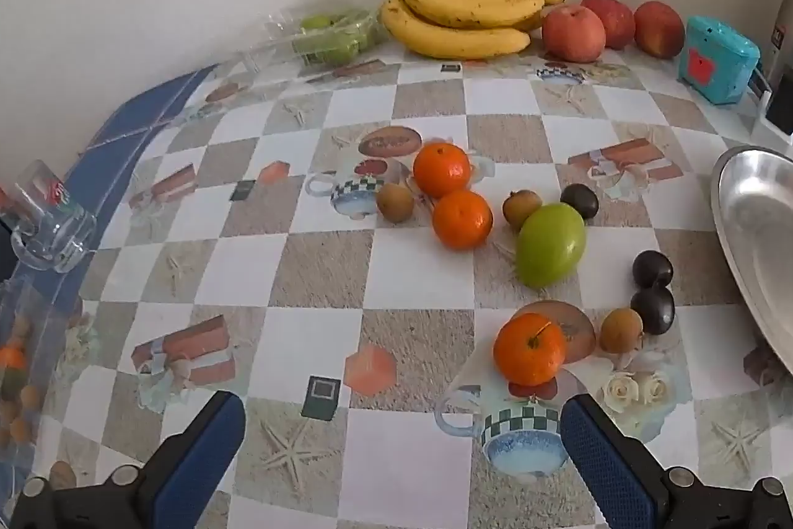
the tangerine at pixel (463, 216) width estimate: 36mm
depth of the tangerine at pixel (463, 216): 217mm
